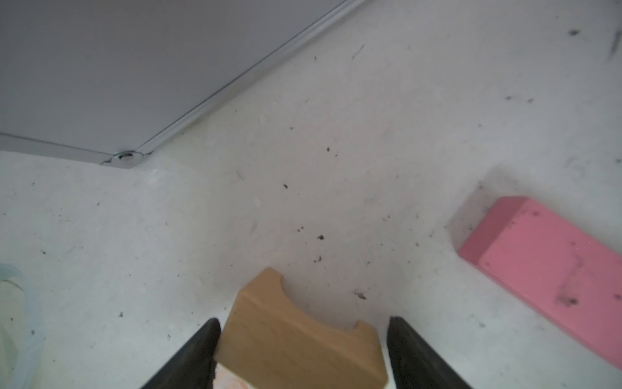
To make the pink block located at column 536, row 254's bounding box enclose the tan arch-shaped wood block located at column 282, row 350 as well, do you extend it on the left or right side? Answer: left
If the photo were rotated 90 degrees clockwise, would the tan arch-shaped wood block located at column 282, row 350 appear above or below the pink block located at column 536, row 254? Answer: above
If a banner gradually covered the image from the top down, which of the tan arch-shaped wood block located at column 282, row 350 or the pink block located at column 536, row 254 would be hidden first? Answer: the pink block
